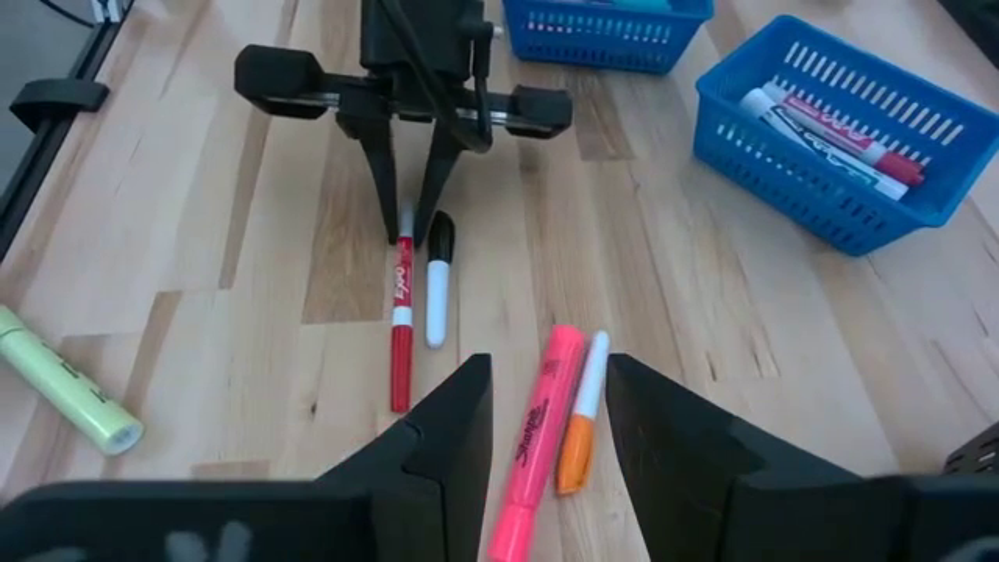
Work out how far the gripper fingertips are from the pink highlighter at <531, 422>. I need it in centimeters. Looks like 14.6 cm.
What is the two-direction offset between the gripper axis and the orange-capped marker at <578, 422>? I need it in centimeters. Move 2.7 cm right and 9.7 cm down.
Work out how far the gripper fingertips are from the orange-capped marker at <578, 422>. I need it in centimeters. Looks like 15.2 cm.
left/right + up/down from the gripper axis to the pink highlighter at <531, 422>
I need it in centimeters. Move the gripper 0.4 cm right and 9.4 cm down.
